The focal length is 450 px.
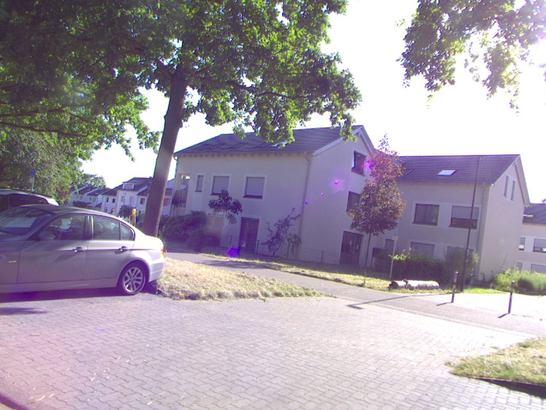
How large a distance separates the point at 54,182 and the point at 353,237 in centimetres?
2550

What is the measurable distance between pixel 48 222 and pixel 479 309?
40.2ft

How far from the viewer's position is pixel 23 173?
124 ft

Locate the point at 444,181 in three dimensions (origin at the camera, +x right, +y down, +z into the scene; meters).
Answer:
(12.44, -1.61, 32.92)

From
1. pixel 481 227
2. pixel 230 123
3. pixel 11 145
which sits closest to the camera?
pixel 230 123

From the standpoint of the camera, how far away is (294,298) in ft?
35.2

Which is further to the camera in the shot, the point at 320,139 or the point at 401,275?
the point at 320,139

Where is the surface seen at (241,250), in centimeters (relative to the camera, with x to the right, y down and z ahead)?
(-206, 287, 2933)

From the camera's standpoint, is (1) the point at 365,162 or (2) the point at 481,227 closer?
(2) the point at 481,227

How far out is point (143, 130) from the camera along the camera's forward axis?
2164 cm

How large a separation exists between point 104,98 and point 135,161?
6.36m

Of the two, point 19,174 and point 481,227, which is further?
point 19,174

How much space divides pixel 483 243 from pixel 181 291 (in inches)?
1081

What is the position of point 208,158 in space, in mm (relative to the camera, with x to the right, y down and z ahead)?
(-5180, -3608, 36418)

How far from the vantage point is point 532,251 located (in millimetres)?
52217

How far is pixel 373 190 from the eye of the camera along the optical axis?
28.3m

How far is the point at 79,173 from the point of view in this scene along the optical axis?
51607mm

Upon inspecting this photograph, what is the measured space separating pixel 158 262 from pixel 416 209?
1147 inches

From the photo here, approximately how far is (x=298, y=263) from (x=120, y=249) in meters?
18.1

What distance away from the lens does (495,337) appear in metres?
9.17

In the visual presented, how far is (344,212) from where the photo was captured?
32.5m

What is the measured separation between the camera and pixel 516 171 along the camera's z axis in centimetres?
3574

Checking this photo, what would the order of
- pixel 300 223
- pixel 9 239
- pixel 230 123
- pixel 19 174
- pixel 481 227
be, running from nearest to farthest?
pixel 9 239, pixel 230 123, pixel 300 223, pixel 481 227, pixel 19 174
